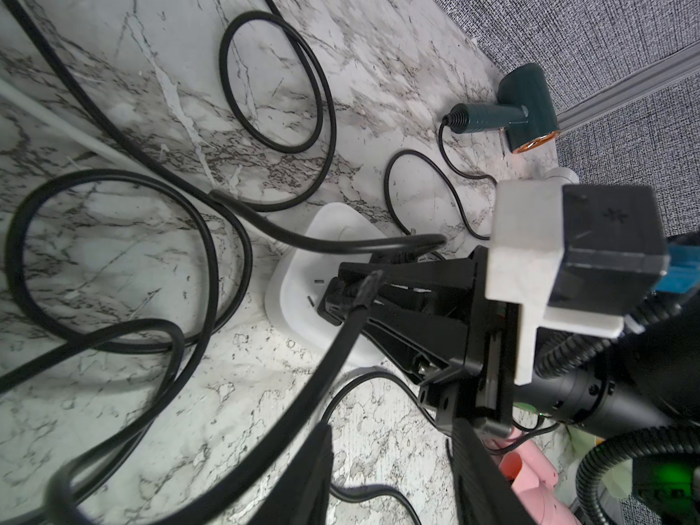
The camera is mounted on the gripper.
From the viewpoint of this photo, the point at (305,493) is 0.069 m away.
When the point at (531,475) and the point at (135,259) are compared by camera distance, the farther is the point at (531,475).
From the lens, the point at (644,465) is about 0.135 m away.
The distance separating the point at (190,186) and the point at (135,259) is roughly 0.047 m.
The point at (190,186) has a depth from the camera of 0.185 m.
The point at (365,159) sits 0.275 m from the camera.
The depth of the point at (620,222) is 0.075 m.
